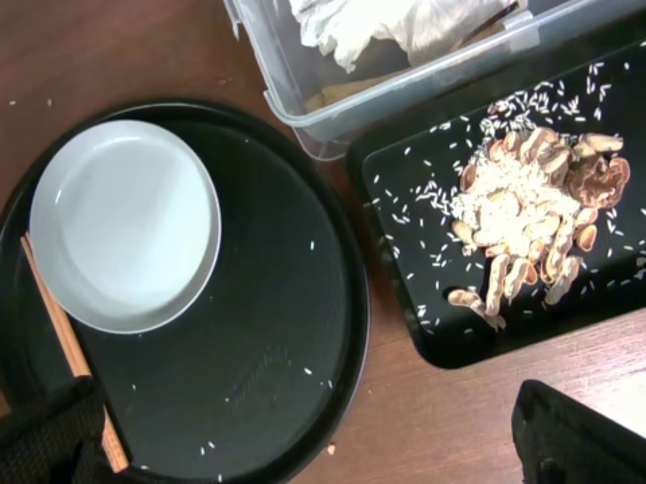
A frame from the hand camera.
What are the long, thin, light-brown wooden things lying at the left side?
They look like a pair of wooden chopsticks.

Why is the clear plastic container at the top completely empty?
It isn't empty; it has crumpled white material in it.

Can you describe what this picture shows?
Seen from above, a wooden table holds a round black tray with a pale round dish and wooden sticks on it, a dark tray with a pile of peanut shells and scattered white grains, and a clear plastic container with crumpled white material inside, with dark gripper parts at the lower edges.

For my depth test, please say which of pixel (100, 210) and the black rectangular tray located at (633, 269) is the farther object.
pixel (100, 210)

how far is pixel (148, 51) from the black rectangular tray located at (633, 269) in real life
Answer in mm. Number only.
447

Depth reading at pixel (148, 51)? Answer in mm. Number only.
399

